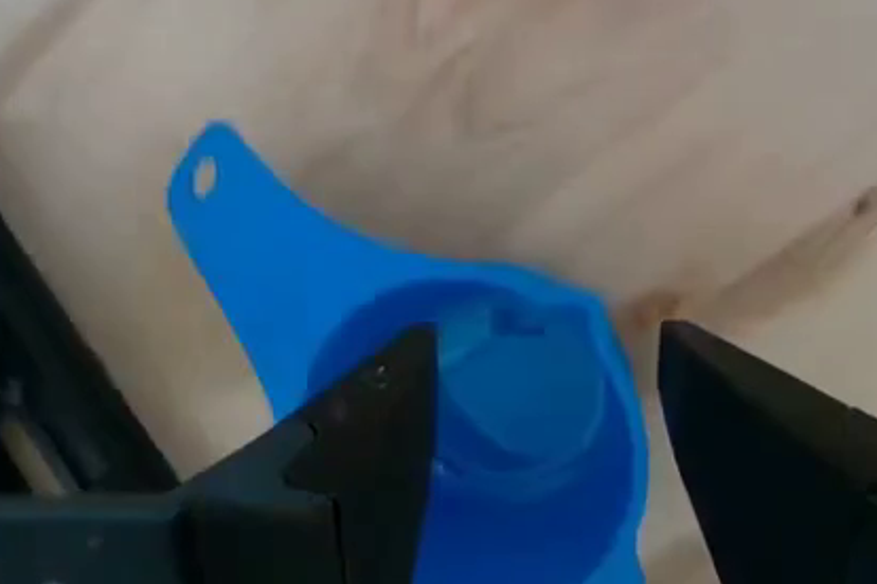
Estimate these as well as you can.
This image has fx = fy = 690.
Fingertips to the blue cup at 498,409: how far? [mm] 78
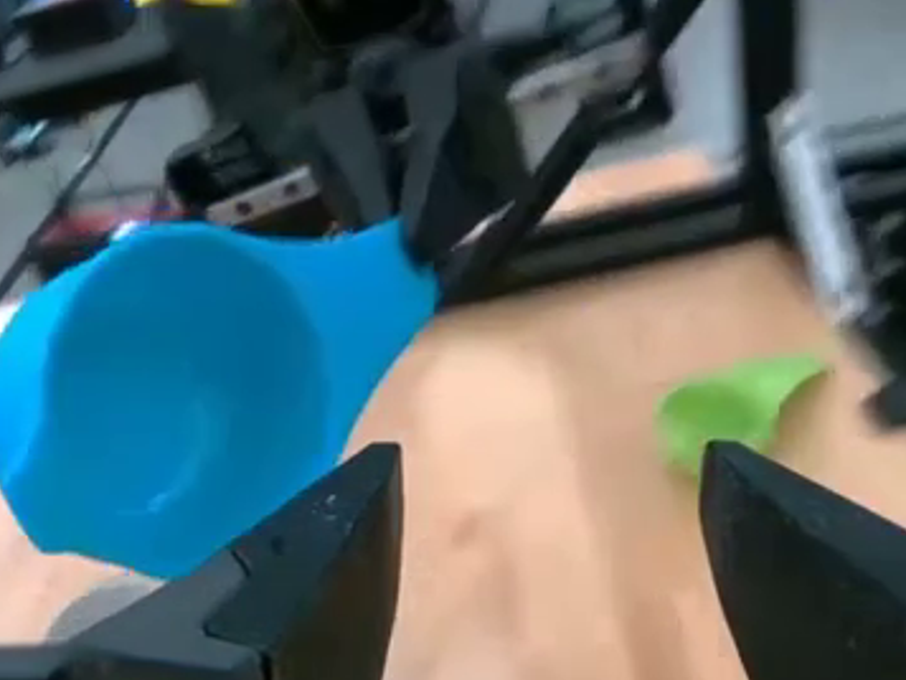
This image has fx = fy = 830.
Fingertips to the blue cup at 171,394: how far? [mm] 97
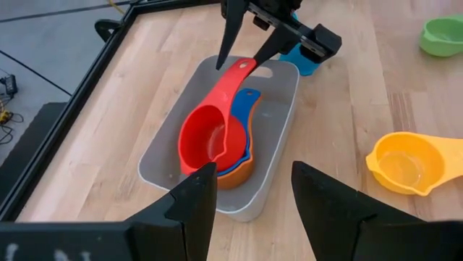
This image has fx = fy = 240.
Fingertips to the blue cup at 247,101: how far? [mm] 199
